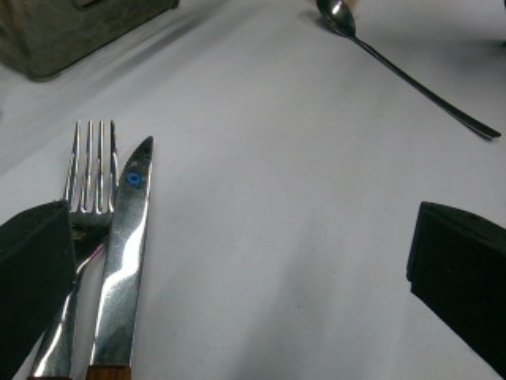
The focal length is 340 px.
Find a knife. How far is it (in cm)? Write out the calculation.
Pixel: (127, 238)
Edges: (107, 256), (141, 260)
Span in pixels = sqrt((141 - 107)^2 + (260 - 256)^2) = 34 px
Real span ≈ 1.3 cm
Depth = focal length * real span / span in pixels = 340 * 1.3 / 34 = 13.0 cm
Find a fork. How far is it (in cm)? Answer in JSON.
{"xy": [90, 170], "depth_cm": 16.4}
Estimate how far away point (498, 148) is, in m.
0.212
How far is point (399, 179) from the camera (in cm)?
18.5
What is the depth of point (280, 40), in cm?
26.7
